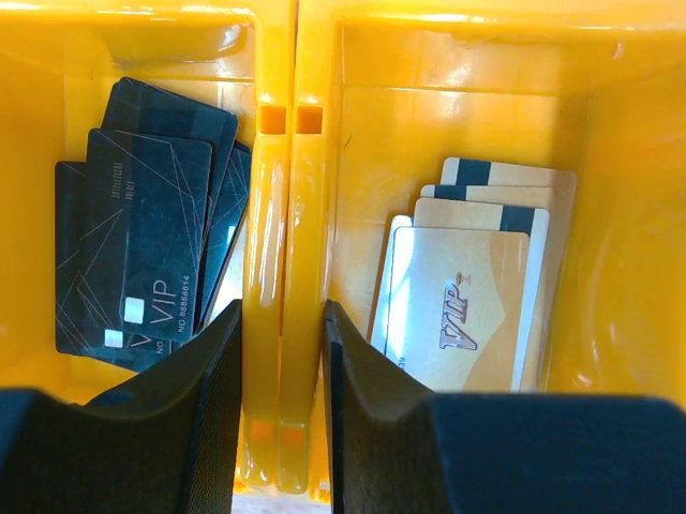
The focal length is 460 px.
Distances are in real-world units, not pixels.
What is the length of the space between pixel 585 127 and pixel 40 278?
0.228 meters

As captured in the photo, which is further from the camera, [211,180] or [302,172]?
[211,180]

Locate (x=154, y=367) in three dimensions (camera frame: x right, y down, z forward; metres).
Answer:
(-0.038, 0.022, 0.090)

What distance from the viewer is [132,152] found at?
0.602 ft

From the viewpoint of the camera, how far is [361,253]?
0.199m

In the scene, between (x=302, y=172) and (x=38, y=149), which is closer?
(x=302, y=172)

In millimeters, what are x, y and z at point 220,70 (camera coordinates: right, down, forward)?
(-46, -71, 170)

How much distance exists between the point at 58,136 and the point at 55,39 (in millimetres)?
59

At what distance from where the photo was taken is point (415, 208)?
0.193m

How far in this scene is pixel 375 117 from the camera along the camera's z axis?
187mm

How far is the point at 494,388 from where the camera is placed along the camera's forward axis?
0.203 meters

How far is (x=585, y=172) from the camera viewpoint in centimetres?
18.5

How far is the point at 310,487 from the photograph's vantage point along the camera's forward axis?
139 mm

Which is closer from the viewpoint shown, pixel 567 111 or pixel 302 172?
pixel 302 172

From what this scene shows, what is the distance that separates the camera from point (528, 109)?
187mm

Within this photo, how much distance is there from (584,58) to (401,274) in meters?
0.098

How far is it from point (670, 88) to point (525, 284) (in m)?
0.084
